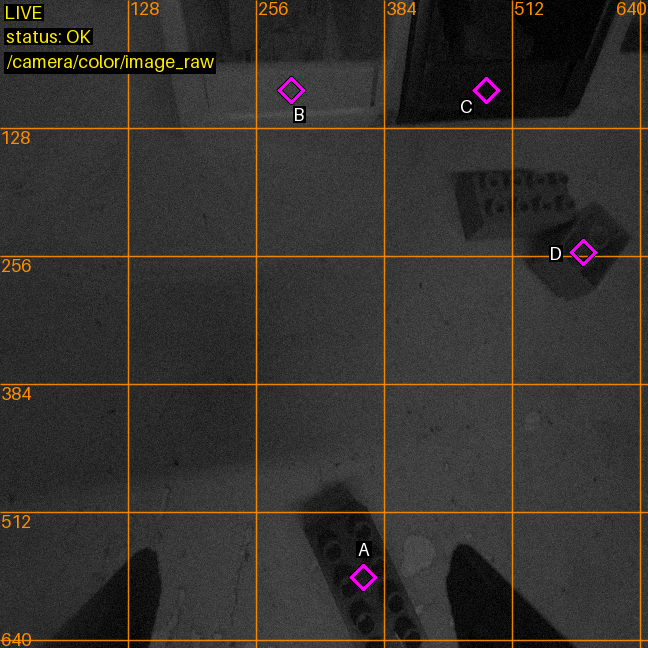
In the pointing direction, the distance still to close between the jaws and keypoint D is 16.2 centimetres.
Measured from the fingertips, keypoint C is 24.8 centimetres away.
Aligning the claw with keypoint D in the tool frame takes 17.3 centimetres to the right and 3.6 centimetres up.
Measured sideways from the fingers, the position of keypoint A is 2.8 centimetres to the right.
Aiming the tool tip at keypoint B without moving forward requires 0.6 centimetres to the left and 11.4 centimetres up.
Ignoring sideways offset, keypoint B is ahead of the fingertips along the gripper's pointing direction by 16.4 centimetres.
